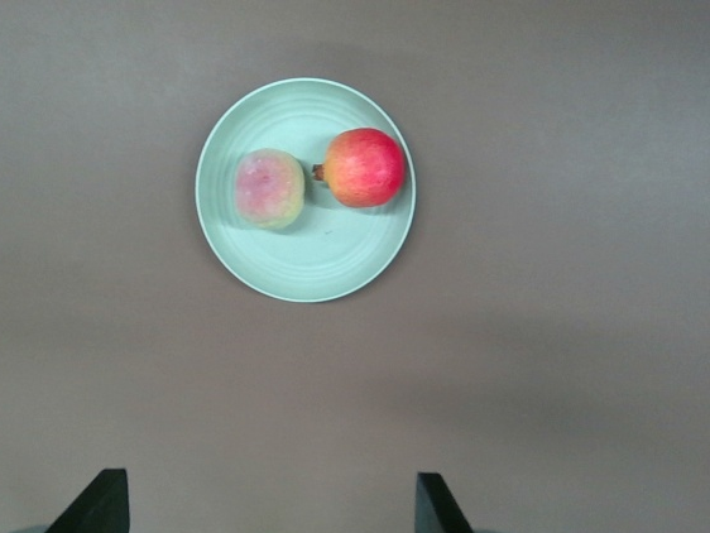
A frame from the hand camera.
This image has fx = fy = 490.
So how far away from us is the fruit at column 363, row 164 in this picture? Approx. 46.0 centimeters
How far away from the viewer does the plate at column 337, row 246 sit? Approx. 53.3 centimeters
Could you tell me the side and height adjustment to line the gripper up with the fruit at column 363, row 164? Right 6.5 centimeters and up 15.6 centimeters
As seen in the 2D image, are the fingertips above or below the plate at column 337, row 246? Below
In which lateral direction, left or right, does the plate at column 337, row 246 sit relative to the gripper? Right
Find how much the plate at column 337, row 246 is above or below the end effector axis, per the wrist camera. Up 8.0 centimeters
